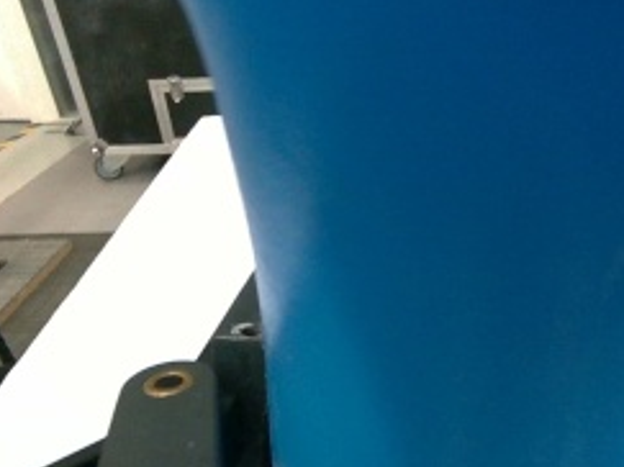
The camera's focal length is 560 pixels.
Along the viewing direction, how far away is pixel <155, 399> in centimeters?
7.5 centimeters
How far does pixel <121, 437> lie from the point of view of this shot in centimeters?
6.8 centimeters
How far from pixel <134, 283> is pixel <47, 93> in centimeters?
247.9 centimeters
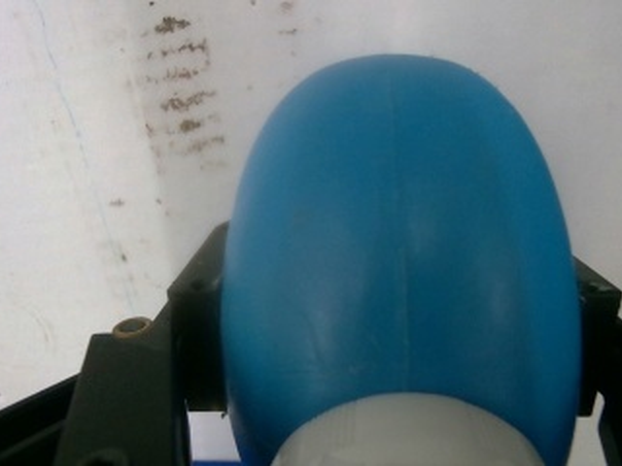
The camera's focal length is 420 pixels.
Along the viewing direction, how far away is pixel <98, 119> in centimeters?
21.6 centimeters
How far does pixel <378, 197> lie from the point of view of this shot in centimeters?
6.8 centimeters
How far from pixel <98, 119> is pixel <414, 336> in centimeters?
20.9 centimeters
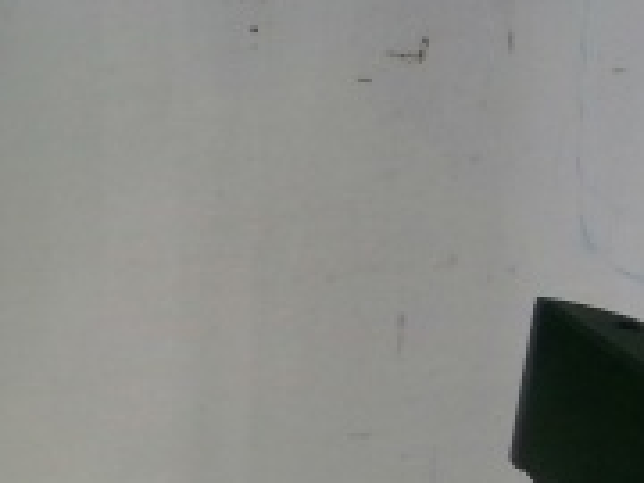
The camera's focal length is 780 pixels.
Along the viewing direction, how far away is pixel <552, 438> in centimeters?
10.1 centimeters
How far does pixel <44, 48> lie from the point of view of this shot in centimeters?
25.4 centimeters
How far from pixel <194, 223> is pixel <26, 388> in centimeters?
8.4 centimeters
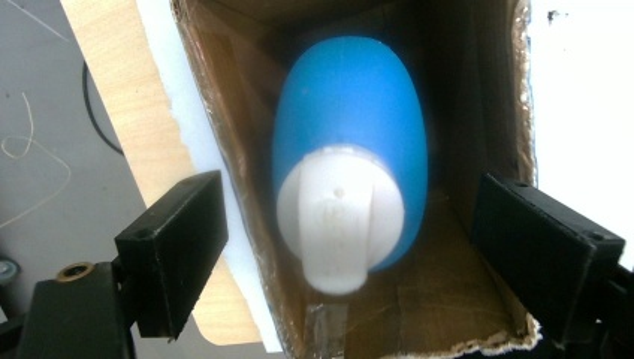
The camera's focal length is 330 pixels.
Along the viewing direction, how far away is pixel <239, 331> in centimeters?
35.9 centimeters
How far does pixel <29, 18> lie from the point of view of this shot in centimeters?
101.1 centimeters
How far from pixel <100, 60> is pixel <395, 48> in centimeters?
27.1 centimeters
